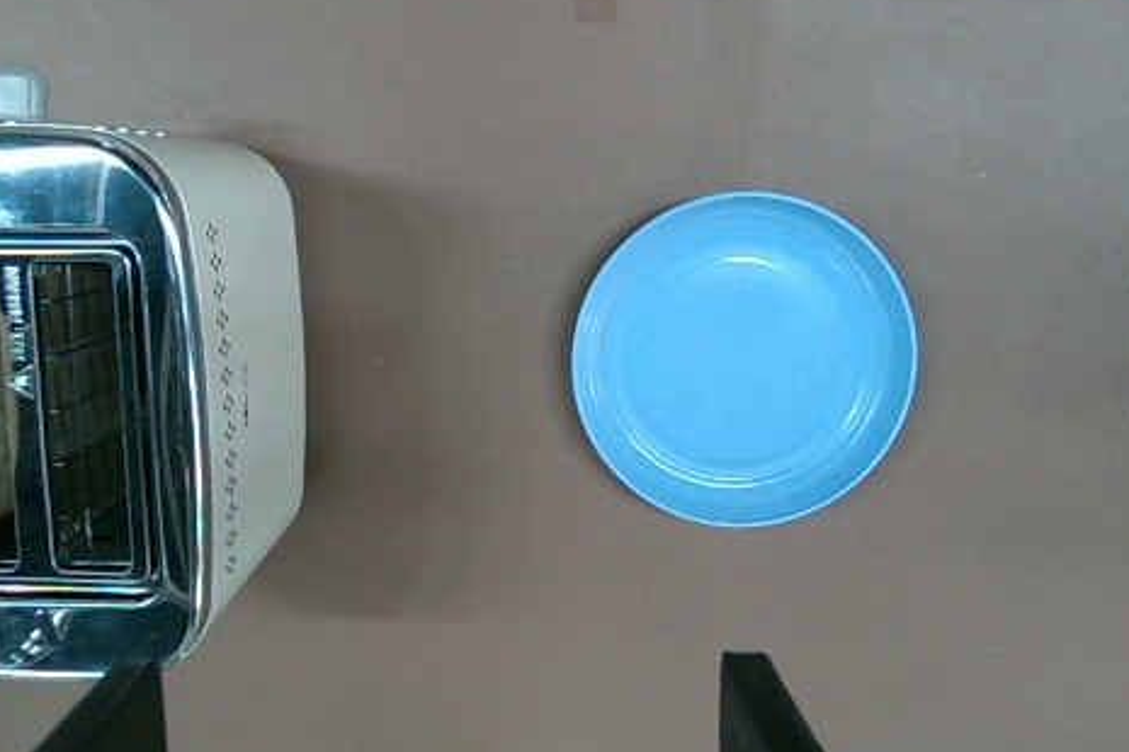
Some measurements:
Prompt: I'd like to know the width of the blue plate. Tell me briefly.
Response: Around 197 mm across.

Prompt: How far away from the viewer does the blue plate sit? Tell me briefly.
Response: Roughly 556 mm.

